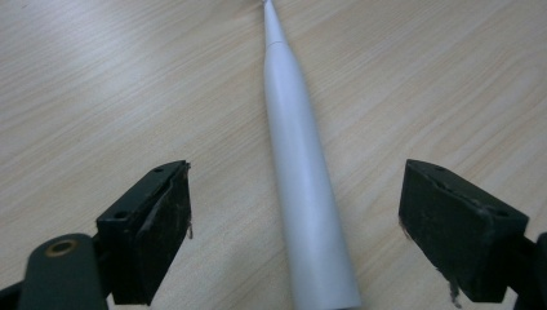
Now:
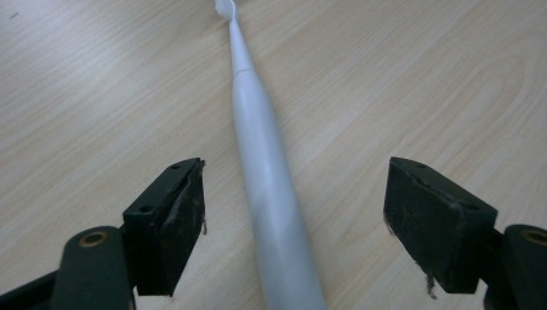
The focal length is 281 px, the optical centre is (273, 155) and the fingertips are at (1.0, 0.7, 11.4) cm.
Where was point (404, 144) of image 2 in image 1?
[436, 123]
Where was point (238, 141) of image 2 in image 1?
[267, 114]
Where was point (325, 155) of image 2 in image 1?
[354, 129]
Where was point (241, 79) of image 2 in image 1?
[274, 51]
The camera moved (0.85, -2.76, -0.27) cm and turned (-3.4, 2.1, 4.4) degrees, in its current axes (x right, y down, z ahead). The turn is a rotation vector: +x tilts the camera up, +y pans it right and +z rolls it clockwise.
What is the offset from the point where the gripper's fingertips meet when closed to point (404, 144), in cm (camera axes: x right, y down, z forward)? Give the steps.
In image 1: (436, 123)
Lens distortion: small
Corrected for the turn = (436, 123) rotated by (3.4, -2.1, -4.4) degrees = (421, 95)
Shift in y = 95 - 144 = -49 px
Pixels from centre = 95 - 155 = -60 px
Depth = (focal length * move down - pixels from centre * move ahead) / shift = (281 * (-2.76) - (-60) * (-0.27)) / (-49) = (-775.56 - 16.2) / (-49) = -791.76 / (-49) = 16.2 cm
Right of the camera = (x - centre x) * depth / focal length = (404 - 273) * 16.2 / 281 = 7.6 cm
Down from the camera = (y - centre y) * depth / focal length = (144 - 155) * 16.2 / 281 = -0.6 cm
From the fingertips = (right, down, depth) - fingertips = (7.6, -0.6, 16.2) - (1.0, 0.7, 11.4) = (6.6, -1.3, 4.8) cm
Between the fingers? no
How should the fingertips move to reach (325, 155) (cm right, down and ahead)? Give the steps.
In image 1: (354, 129)
Lens distortion: small
Corrected for the turn = (354, 129) rotated by (3.4, -2.1, -4.4) degrees = (341, 107)
Shift in y = 107 - 155 = -48 px
Pixels from centre = 107 - 155 = -48 px
Depth = (focal length * move down - pixels from centre * move ahead) / shift = (281 * (-2.76) - (-48) * (-0.27)) / (-48) = (-775.56 - 12.96) / (-48) = -788.52 / (-48) = 16.4 cm
Right of the camera = (x - centre x) * depth / focal length = (325 - 273) * 16.4 / 281 = 3.0 cm
Down from the camera = (y - centre y) * depth / focal length = (155 - 155) * 16.4 / 281 = 0.0 cm
From the fingertips = (right, down, depth) - fingertips = (3.0, 0.0, 16.4) - (1.0, 0.7, 11.4) = (2.0, -0.7, 5.0) cm
Between the fingers? no
